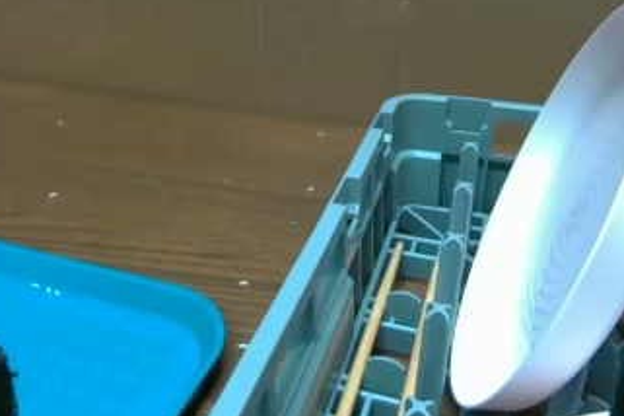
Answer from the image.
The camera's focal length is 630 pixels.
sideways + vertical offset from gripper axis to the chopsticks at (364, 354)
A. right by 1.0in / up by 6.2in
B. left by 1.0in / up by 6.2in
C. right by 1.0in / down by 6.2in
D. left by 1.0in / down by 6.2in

C.

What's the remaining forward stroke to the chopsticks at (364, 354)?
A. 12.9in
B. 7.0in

B.

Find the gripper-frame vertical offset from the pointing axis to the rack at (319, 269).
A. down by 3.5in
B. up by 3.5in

A.

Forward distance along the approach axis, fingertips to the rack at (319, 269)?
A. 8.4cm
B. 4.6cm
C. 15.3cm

C.

